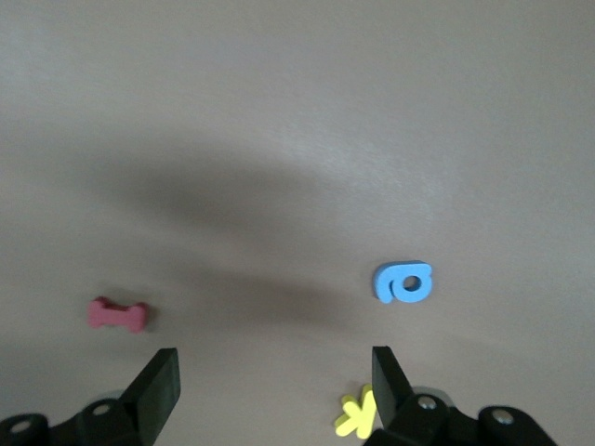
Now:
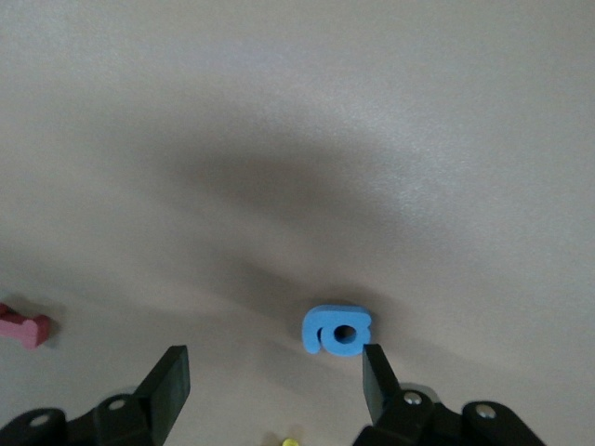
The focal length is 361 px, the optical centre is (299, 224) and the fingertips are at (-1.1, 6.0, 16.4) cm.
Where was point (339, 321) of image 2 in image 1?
[406, 273]
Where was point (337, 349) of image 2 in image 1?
[407, 297]
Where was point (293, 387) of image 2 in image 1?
[373, 334]
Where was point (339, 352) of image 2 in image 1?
[409, 299]
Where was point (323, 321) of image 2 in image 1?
[393, 275]
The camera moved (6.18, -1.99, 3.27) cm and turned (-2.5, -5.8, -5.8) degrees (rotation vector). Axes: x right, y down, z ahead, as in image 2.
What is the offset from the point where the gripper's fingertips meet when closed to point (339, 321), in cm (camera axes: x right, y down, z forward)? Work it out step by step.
Match in image 1: (406, 273)
Lens distortion: small
Without the rotation = (406, 273) rotated by (2.5, 5.8, 5.8) degrees = (441, 271)
Parallax in x = 441 - 339 = 102 px
Pixels from centre = 441 - 299 = 142 px
Depth = (focal length · move right - pixels from centre · move ahead) / parallax = (361 · 6.18 - 142 · 3.27) / 102 = (2230.98 - 464.34) / 102 = 1766.64 / 102 = 17.3 cm
Right of the camera = (x - centre x) · depth / focal length = (339 - 299) · 17.3 / 361 = 1.9 cm
Down from the camera = (y - centre y) · depth / focal length = (321 - 224) · 17.3 / 361 = 4.6 cm
From the fingertips = (right, down, depth) - fingertips = (1.9, 4.6, 17.3) - (-1.1, 6.0, 16.4) = (3.0, -1.4, 0.9) cm
Would the fingertips close on that exact spot? maybe
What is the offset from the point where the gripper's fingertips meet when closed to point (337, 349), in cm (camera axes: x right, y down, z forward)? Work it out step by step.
Match in image 1: (407, 297)
Lens distortion: small
Without the rotation = (407, 297) rotated by (2.5, 5.8, 5.8) degrees = (440, 296)
Parallax in x = 440 - 337 = 103 px
Pixels from centre = 440 - 299 = 141 px
Depth = (focal length · move right - pixels from centre · move ahead) / parallax = (361 · 6.18 - 141 · 3.27) / 103 = (2230.98 - 461.07) / 103 = 1769.91 / 103 = 17.2 cm
Right of the camera = (x - centre x) · depth / focal length = (337 - 299) · 17.2 / 361 = 1.8 cm
Down from the camera = (y - centre y) · depth / focal length = (349 - 224) · 17.2 / 361 = 6.0 cm
From the fingertips = (right, down, depth) - fingertips = (1.8, 6.0, 17.2) - (-1.1, 6.0, 16.4) = (2.9, 0.0, 0.8) cm
Would the fingertips close on that exact spot? maybe
